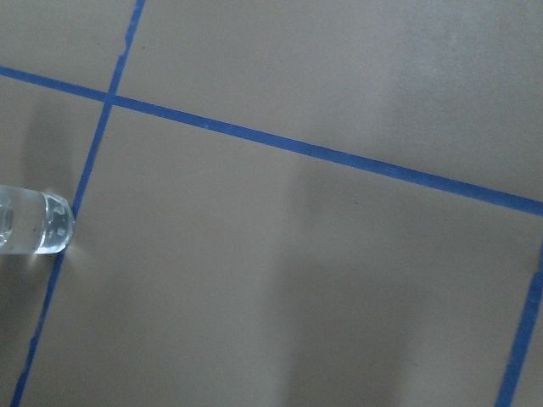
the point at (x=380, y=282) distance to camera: 30.9 centimeters.
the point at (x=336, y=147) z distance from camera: 32.8 centimeters.
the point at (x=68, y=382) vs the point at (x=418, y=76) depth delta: 6.1 centimeters.
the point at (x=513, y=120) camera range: 29.4 centimeters.
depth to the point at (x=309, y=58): 34.1 centimeters.
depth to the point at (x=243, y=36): 35.9 centimeters.
